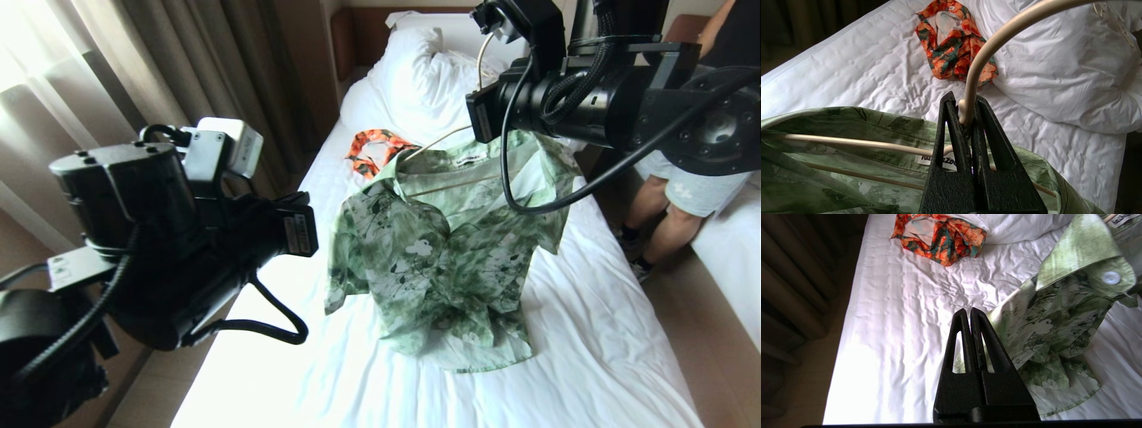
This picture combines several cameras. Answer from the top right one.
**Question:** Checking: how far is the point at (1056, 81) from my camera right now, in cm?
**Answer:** 79.8

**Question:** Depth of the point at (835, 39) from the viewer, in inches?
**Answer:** 32.7

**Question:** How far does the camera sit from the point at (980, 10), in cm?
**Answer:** 91.6

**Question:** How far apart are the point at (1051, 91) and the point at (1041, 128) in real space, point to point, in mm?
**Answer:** 145

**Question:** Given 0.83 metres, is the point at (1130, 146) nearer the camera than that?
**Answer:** Nope.

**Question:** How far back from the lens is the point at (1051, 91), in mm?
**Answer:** 812

